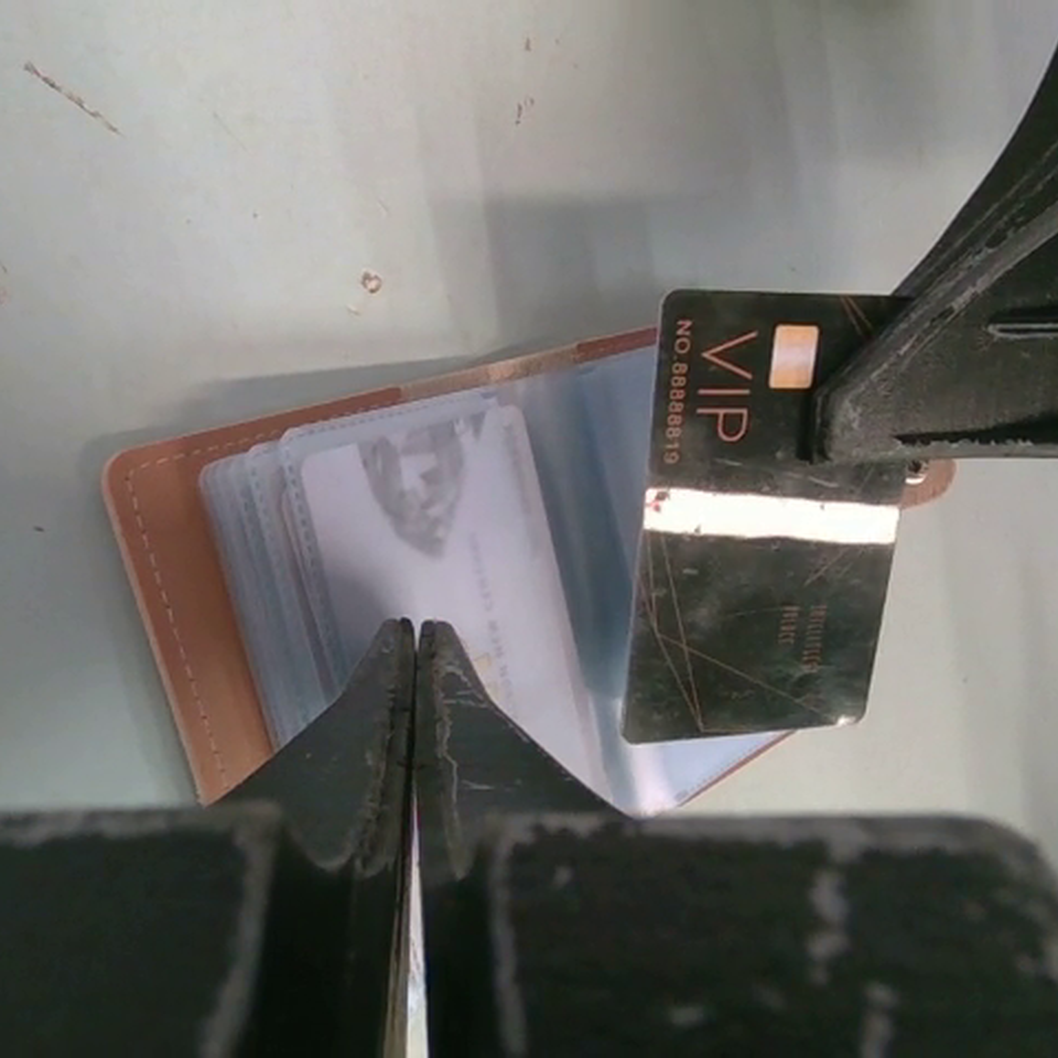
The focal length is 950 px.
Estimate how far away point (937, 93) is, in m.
0.315
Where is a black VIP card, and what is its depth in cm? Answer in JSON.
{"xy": [768, 523], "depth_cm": 17.3}
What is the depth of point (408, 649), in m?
0.132
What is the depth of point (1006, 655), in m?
0.331
